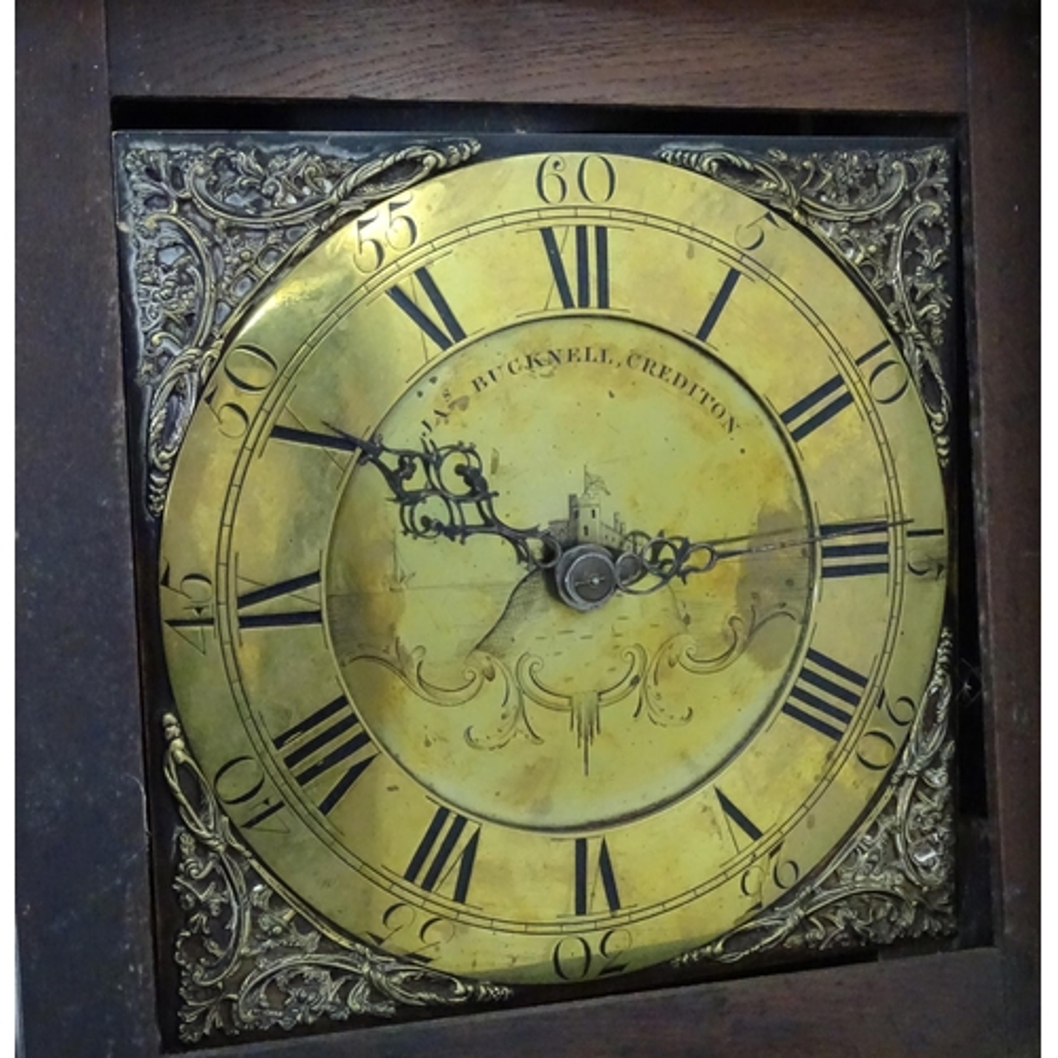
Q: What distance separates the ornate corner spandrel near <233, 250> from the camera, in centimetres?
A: approx. 77.1 cm
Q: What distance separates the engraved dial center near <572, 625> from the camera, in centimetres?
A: approx. 80.5 cm
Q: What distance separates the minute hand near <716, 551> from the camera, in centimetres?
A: approx. 81.6 cm
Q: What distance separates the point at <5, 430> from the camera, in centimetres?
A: approx. 75.1 cm
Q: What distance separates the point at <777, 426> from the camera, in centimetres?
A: approx. 81.9 cm
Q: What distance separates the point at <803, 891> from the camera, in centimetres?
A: approx. 82.9 cm
